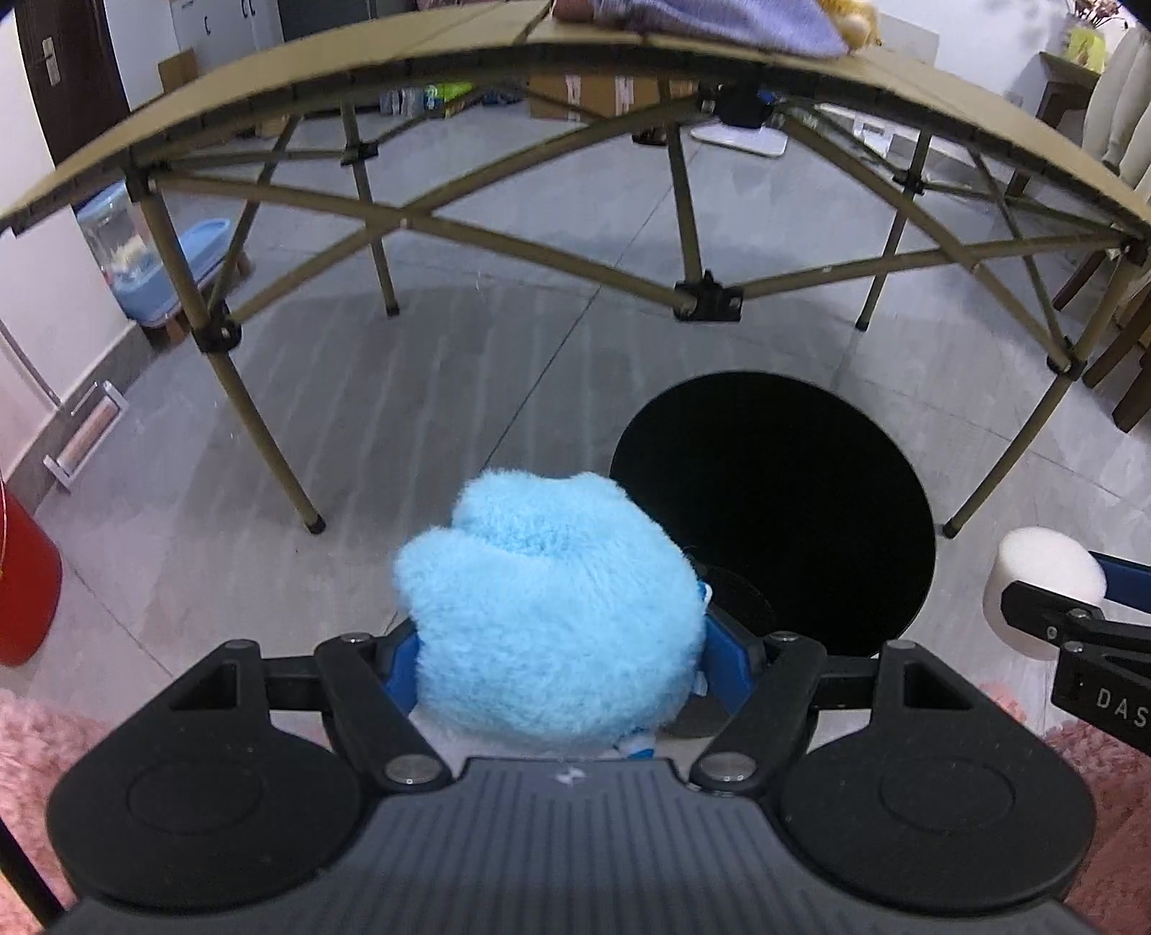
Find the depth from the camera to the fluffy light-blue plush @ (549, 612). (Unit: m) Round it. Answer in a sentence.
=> Relative to the camera, the fluffy light-blue plush @ (549, 612) sits at a depth of 0.12 metres.
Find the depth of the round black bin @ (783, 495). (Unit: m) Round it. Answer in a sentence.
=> Relative to the camera, the round black bin @ (783, 495) sits at a depth of 0.45 metres.
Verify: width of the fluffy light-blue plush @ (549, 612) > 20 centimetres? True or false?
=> False
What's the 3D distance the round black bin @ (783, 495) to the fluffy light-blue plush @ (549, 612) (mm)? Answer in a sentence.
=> A string stretched from the round black bin @ (783, 495) to the fluffy light-blue plush @ (549, 612) would measure 377 millimetres.
